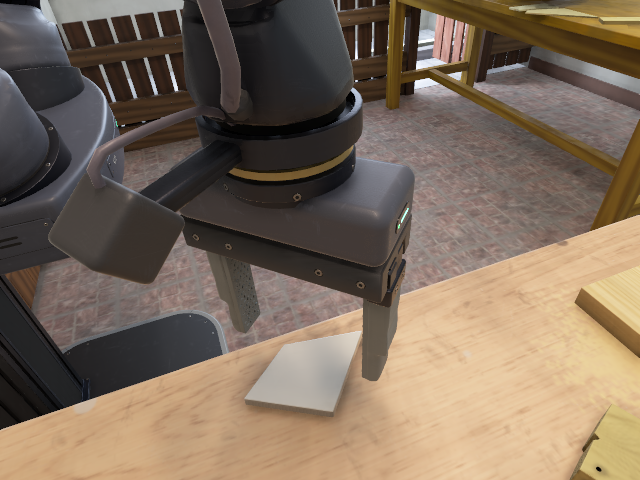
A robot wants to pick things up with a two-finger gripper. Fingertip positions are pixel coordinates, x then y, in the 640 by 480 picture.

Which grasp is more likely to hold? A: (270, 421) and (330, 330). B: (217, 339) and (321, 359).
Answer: A

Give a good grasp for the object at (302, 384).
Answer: [[261, 355], [362, 384]]

